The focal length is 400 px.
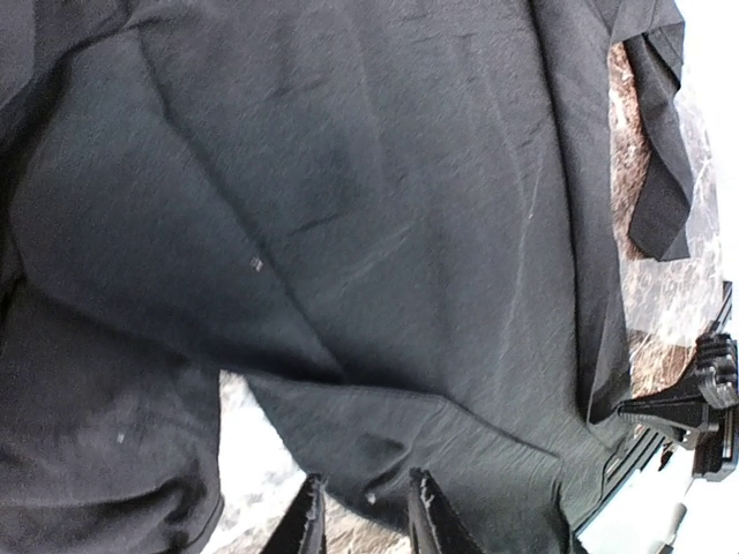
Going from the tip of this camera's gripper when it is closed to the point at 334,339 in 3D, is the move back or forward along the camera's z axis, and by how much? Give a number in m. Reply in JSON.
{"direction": "forward", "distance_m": 0.080}

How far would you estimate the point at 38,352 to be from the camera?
115 millimetres

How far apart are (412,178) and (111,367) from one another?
154 mm

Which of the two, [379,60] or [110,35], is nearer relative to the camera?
[110,35]

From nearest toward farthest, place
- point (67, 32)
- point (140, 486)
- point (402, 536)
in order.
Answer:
point (67, 32) → point (140, 486) → point (402, 536)

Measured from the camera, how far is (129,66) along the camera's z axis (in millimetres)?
122

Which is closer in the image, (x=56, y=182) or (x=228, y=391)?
(x=56, y=182)

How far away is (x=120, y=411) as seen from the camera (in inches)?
5.14

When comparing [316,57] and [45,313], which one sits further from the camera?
[316,57]

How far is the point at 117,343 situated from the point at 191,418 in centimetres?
4.3

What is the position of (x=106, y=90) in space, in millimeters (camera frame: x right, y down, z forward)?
(-98, -73, 120)

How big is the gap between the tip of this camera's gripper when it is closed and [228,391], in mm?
87

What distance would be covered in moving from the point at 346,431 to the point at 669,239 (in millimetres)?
307

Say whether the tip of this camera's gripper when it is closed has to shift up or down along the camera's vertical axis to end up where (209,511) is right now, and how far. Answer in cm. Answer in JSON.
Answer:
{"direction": "down", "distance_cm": 5.3}

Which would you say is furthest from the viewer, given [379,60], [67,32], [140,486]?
[379,60]

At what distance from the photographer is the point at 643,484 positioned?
367 millimetres

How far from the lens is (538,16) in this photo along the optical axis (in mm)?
209

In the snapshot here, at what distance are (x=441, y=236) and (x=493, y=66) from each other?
0.111 m

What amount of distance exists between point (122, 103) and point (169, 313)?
84 millimetres

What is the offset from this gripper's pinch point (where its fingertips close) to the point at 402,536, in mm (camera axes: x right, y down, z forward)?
(24, 103, 113)

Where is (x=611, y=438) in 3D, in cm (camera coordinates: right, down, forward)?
(23.0, 14.5, 29.0)

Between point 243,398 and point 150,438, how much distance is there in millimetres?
44

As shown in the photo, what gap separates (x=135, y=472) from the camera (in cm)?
13.5

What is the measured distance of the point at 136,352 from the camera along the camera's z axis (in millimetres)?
135

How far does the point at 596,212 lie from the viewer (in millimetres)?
236

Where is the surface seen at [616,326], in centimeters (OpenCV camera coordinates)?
(20.6, 3.8, 27.1)

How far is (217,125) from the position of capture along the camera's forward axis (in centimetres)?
14.2
